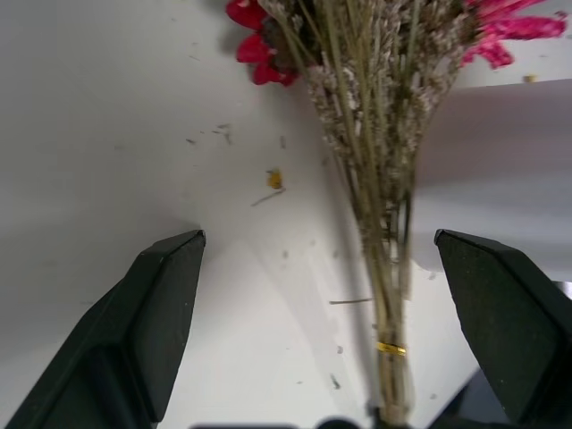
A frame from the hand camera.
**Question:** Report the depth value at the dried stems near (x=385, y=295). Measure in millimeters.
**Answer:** 124 millimeters

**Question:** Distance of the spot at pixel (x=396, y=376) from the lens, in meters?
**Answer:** 0.141 meters

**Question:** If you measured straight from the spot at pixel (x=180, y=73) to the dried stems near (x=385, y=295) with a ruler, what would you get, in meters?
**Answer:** 0.098 meters

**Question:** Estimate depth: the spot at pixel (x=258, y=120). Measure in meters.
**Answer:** 0.118 meters

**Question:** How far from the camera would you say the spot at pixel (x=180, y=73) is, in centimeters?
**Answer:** 10.2 centimeters

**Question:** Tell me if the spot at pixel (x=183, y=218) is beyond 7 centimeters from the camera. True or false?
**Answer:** True

